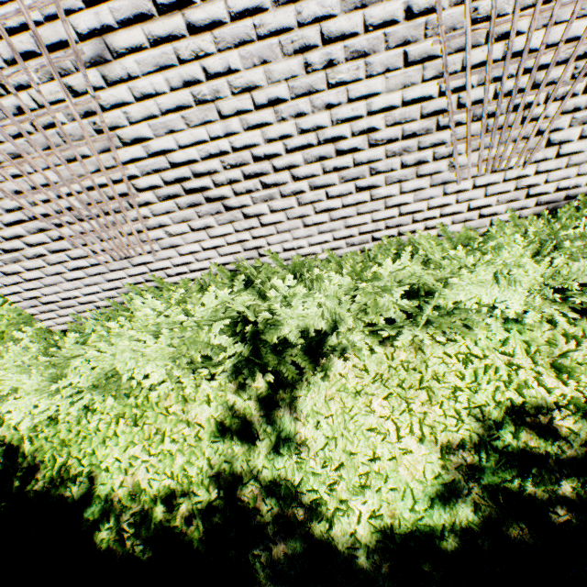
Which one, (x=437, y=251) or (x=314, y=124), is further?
(x=437, y=251)

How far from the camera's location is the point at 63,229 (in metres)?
2.65

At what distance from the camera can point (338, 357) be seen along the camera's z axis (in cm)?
266

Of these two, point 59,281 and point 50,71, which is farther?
point 59,281

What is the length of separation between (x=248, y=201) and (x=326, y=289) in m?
1.03

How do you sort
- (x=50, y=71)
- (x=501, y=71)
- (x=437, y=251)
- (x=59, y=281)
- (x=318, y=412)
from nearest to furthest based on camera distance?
(x=50, y=71), (x=501, y=71), (x=437, y=251), (x=318, y=412), (x=59, y=281)

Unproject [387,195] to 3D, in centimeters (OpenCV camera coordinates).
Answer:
(84, -87, 261)

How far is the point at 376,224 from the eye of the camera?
2820 mm

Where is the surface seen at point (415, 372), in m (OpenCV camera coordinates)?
(1.19, 0.77, 2.86)

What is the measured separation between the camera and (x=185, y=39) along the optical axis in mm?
1775

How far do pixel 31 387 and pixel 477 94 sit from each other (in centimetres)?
497

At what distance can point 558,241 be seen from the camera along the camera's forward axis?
243 centimetres

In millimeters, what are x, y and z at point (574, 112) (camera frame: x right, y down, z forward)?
(2114, -1362, 2207)

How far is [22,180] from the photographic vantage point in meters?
2.31

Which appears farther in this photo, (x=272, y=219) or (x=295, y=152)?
(x=272, y=219)

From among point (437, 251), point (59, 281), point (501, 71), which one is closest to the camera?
point (501, 71)

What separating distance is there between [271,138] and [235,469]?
3.04 metres

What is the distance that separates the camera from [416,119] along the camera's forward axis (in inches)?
85.7

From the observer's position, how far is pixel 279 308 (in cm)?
250

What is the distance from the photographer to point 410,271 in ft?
8.62

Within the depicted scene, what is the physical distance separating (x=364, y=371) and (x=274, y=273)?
129 centimetres

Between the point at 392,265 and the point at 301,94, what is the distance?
1.54m

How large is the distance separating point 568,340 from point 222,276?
333 cm
